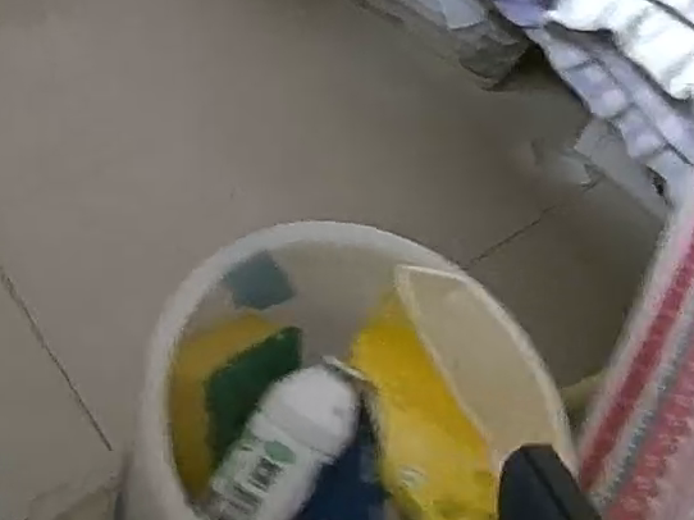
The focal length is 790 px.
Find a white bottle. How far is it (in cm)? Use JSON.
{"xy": [306, 420], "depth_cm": 30.0}
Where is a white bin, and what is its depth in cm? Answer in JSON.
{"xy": [320, 276], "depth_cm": 35.6}
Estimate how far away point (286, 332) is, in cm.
34.0
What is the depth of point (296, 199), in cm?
78.0
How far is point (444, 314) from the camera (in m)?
0.345
